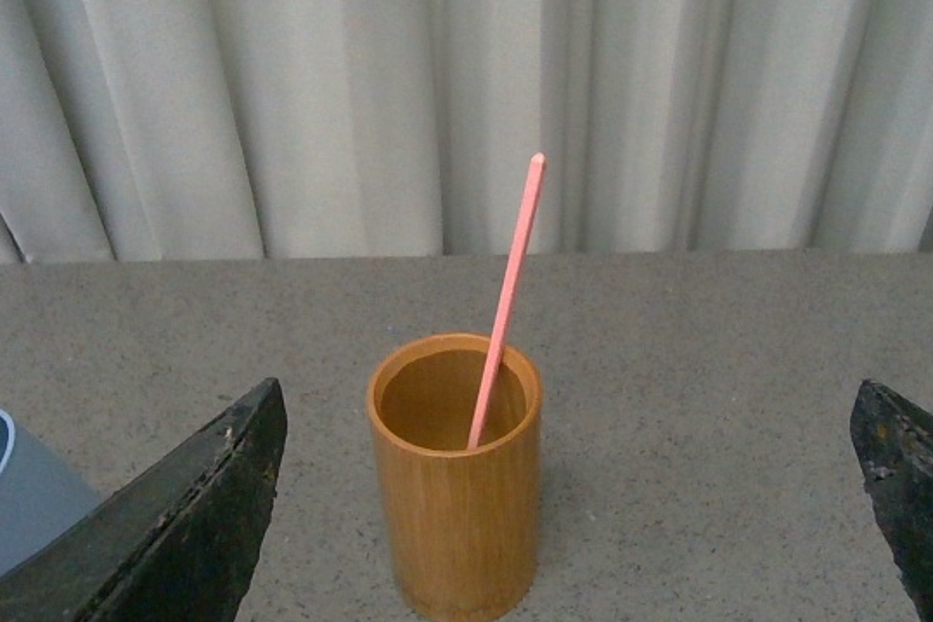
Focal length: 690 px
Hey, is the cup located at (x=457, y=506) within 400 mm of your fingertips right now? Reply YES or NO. YES
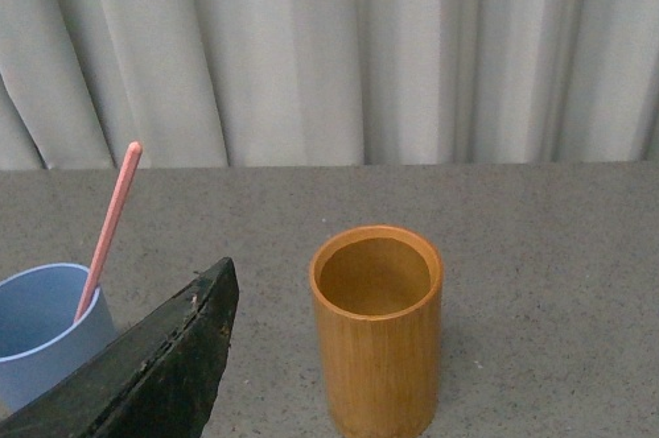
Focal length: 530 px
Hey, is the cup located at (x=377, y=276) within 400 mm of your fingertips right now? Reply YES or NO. YES
